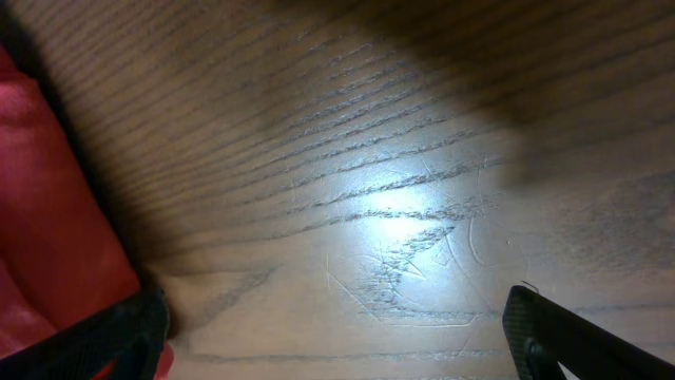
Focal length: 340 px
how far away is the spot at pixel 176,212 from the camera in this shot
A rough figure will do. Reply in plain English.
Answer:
The z-distance from the camera to the spot at pixel 176,212 is 0.16 m.
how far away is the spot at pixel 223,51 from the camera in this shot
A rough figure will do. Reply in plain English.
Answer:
The z-distance from the camera to the spot at pixel 223,51 is 0.12 m.
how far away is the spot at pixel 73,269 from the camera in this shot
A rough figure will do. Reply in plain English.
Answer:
The z-distance from the camera to the spot at pixel 73,269 is 0.15 m.
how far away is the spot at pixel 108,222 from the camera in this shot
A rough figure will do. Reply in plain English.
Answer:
The z-distance from the camera to the spot at pixel 108,222 is 0.17 m.
